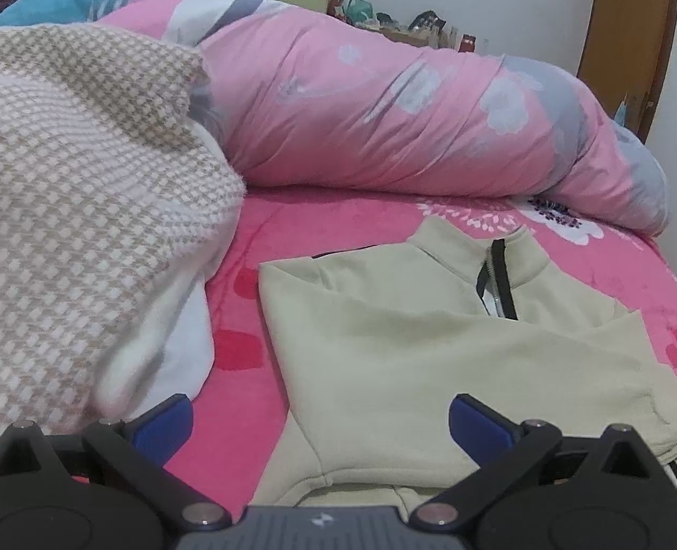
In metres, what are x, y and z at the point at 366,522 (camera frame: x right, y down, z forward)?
(0.005, 0.041, 0.057)

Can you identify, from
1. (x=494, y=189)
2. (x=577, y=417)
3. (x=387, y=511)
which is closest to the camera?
(x=387, y=511)

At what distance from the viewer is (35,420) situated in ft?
0.54

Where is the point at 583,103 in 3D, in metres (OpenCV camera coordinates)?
(0.473, -0.336, 0.600)

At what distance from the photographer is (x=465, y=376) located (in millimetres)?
295

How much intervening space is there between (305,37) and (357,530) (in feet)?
1.84

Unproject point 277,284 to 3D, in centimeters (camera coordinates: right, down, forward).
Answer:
(-5.3, 0.8, 33.9)

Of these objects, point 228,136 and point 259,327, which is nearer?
point 259,327

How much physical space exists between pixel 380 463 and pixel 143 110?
37.4 centimetres

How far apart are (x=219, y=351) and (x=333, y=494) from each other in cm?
15.3

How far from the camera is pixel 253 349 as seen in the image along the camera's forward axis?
0.31 meters

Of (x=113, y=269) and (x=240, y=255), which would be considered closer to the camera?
(x=113, y=269)

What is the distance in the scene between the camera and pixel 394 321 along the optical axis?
32.6 cm

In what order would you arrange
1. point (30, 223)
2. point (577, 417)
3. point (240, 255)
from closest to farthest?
point (30, 223), point (577, 417), point (240, 255)

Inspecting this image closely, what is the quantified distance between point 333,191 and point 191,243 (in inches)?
11.98

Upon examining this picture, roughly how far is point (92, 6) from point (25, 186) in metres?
0.50

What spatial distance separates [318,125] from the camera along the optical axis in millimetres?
472

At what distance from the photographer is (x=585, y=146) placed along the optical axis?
0.63 metres

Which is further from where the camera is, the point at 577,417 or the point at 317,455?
the point at 577,417

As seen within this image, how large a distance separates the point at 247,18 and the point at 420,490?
569 mm

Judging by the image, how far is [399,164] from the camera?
0.53 meters

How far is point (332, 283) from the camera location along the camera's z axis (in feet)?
1.14

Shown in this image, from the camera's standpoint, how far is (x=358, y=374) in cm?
27.6
